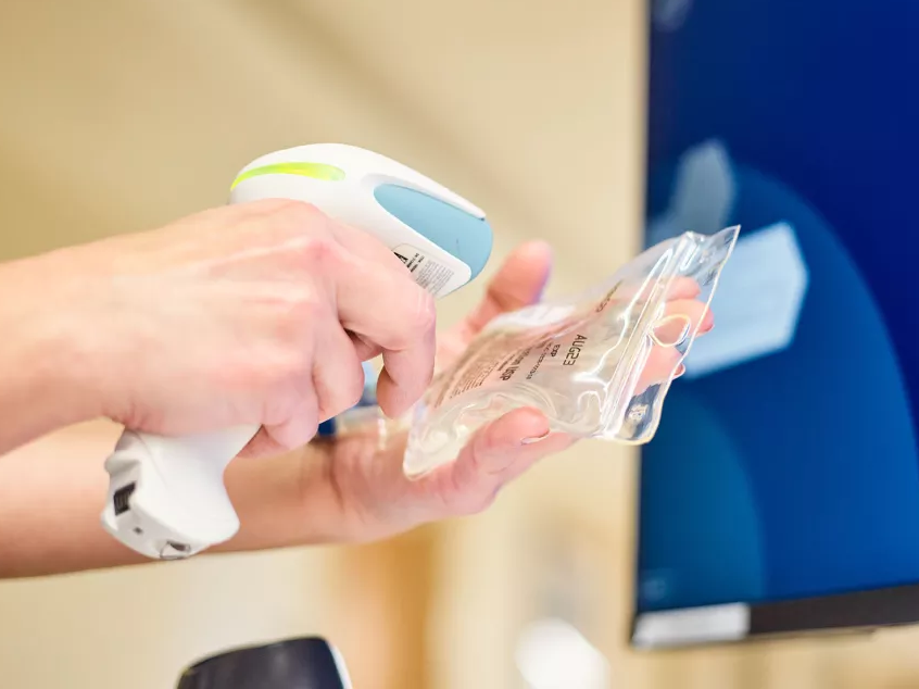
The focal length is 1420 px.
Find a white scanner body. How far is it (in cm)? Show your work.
Pixel: (355, 197)
Edge pixels: (126, 545), (412, 172)
Apparent span = sqrt((412 - 126)**2 + (545 - 172)**2) = 470 px
Actual span ~ 16.8 cm
Depth = focal length * actual span / apparent span = 1420 * 16.8 / 470 = 50.8 cm
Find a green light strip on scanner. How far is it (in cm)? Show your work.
Pixel: (294, 171)
Edge pixels: (239, 174), (343, 171)
Apparent span = sqrt((343 - 239)**2 + (174 - 171)**2) = 104 px
Actual span ~ 3.8 cm
Depth = focal length * actual span / apparent span = 1420 * 3.8 / 104 = 51.9 cm
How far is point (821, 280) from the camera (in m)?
0.700
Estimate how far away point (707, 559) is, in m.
0.737
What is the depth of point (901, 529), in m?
0.625
